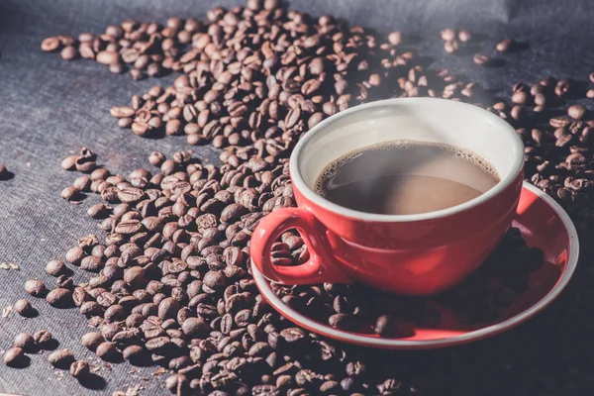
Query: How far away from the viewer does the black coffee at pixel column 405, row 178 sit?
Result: About 19.7 in.
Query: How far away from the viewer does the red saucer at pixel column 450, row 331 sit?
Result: About 18.0 in.
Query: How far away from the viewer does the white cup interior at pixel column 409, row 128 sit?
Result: About 19.9 in.
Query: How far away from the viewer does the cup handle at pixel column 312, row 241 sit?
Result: About 18.4 in.
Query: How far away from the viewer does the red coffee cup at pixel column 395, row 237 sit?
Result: About 17.5 in.
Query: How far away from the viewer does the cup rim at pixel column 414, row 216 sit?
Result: About 17.2 in.
